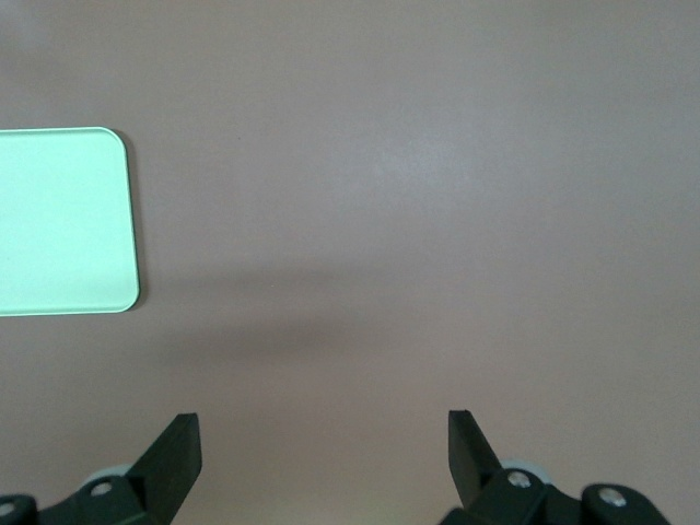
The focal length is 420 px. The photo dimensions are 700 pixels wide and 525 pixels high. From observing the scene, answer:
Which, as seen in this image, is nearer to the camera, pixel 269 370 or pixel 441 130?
pixel 441 130

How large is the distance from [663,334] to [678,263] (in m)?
0.11

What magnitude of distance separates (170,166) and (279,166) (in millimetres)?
158

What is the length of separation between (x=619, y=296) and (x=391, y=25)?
51.4 cm

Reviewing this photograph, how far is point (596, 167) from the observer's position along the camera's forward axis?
0.60 meters

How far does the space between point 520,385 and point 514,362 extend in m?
0.04

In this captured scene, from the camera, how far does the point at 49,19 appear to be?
0.58m

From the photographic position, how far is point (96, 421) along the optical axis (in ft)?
2.17

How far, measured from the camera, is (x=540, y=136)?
1.958 ft

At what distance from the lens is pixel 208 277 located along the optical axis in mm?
628

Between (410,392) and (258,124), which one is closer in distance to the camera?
(258,124)

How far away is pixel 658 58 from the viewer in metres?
0.58

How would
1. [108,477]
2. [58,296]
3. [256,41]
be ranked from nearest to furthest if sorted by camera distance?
[108,477] < [256,41] < [58,296]

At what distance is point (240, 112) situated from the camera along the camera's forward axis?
1.953 ft

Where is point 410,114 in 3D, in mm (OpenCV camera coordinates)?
(81, -211, 594)

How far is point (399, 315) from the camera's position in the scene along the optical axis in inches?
24.93

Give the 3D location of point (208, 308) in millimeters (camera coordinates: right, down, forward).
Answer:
(-217, 67, 634)

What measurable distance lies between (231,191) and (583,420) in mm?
639

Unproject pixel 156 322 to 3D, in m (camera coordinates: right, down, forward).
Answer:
(-0.296, 0.088, 0.637)

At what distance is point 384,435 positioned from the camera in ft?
2.16

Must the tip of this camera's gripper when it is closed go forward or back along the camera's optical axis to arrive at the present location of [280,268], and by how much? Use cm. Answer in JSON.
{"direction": "forward", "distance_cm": 46.1}

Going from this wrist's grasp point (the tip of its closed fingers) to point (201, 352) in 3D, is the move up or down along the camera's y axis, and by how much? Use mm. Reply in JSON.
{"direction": "down", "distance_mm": 75}

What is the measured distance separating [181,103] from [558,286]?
0.61 metres

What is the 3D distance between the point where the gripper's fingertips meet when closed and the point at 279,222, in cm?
47.8

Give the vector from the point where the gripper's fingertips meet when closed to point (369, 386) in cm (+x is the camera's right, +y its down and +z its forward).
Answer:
(3.6, 12.8, 48.5)

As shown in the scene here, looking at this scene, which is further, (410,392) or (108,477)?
(410,392)

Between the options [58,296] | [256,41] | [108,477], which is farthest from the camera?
[58,296]
